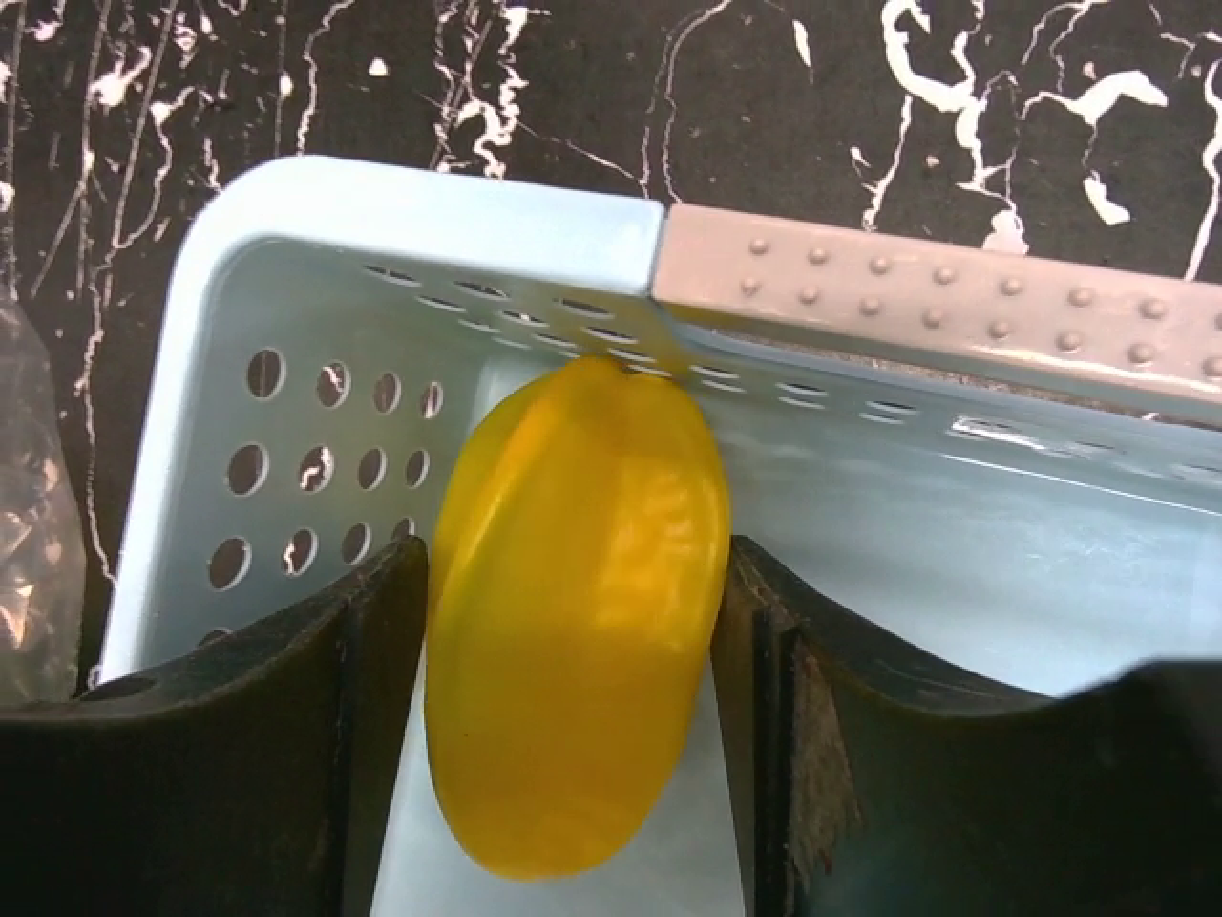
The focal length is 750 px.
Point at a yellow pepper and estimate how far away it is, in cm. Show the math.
Pixel: (583, 533)
Edges: (504, 876), (623, 371)
Apparent span = √((623 − 504)² + (876 − 371)²) = 519 px
Real span ≈ 8.8 cm
Distance = focal length × real span ÷ apparent span = 750 × 8.8 ÷ 519 = 12.7 cm
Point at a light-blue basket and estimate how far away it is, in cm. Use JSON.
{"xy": [358, 306], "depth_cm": 11.7}
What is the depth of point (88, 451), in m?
0.209
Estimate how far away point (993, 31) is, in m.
0.150
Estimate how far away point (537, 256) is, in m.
0.087
